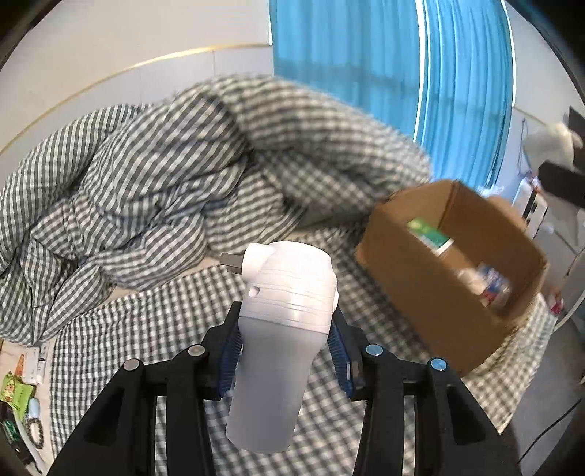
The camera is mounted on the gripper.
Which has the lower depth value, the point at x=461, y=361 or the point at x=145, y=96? the point at x=461, y=361
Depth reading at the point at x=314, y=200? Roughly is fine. approx. 39 cm
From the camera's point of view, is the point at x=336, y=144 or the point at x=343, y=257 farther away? the point at x=343, y=257
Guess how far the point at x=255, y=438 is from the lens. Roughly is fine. approx. 8 cm
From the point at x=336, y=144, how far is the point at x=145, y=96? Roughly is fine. approx. 109 cm
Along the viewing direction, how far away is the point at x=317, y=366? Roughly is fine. approx. 29 cm
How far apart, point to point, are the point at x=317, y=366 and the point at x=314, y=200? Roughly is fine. approx. 27 cm
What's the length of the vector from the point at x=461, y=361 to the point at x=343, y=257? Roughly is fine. approx. 29 cm
